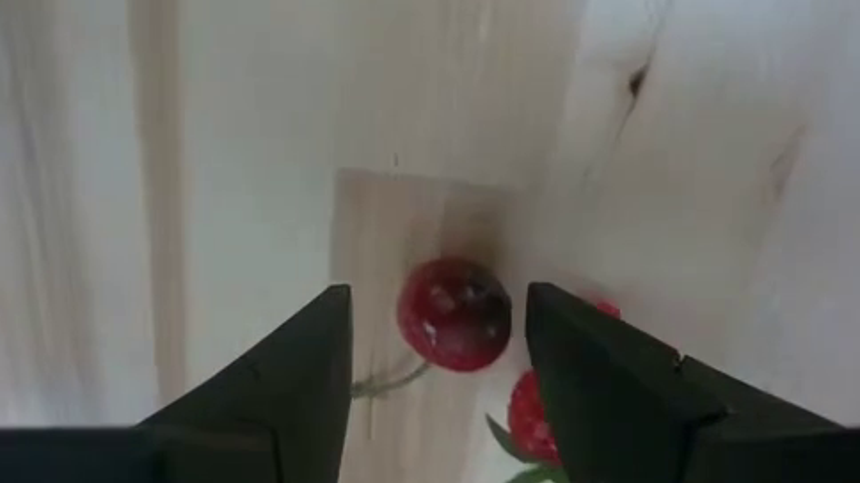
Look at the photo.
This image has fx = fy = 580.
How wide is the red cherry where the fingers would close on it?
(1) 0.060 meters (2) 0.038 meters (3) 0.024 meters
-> 3
